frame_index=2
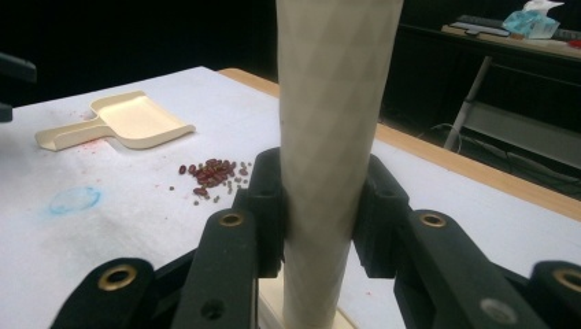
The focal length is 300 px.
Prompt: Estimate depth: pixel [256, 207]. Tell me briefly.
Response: The camera is 3.0 in from pixel [256, 207].

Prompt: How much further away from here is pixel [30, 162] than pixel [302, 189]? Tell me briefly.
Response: I'd say 11.9 in.

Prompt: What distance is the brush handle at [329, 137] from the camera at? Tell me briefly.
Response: Approximately 2.7 in.

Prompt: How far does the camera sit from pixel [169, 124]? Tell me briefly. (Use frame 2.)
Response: I'd estimate 19.3 in.

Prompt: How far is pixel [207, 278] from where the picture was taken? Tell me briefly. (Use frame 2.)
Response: 2.1 in from the camera.

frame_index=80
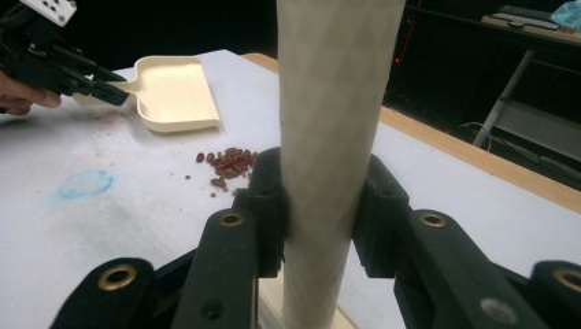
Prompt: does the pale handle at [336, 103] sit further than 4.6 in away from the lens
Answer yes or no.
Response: No.

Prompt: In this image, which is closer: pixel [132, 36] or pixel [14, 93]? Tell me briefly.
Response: Pixel [14, 93] is in front.

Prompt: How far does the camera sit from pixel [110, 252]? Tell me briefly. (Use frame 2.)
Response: Estimated at 11.1 in.

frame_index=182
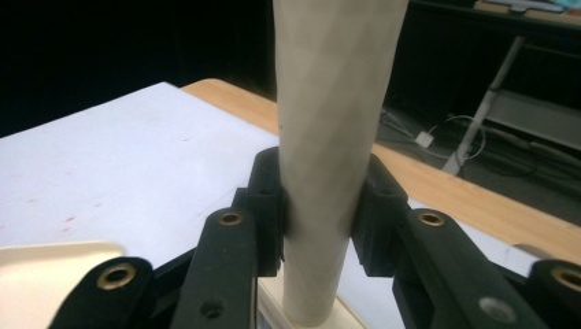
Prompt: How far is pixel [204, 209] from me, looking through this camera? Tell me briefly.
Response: 11.2 in, roughly.

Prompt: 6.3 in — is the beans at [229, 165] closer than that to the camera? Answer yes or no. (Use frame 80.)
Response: No.

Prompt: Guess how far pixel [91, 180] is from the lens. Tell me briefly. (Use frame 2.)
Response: Roughly 14.3 in from the viewpoint.

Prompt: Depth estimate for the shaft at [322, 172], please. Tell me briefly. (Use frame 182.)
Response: About 2.9 in from the camera.

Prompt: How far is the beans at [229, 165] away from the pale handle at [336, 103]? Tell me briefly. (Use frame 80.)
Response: approx 12.1 in

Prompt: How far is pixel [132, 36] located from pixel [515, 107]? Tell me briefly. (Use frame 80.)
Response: Around 67.9 in.

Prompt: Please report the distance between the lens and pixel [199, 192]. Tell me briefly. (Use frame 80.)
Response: That's 12.6 in.

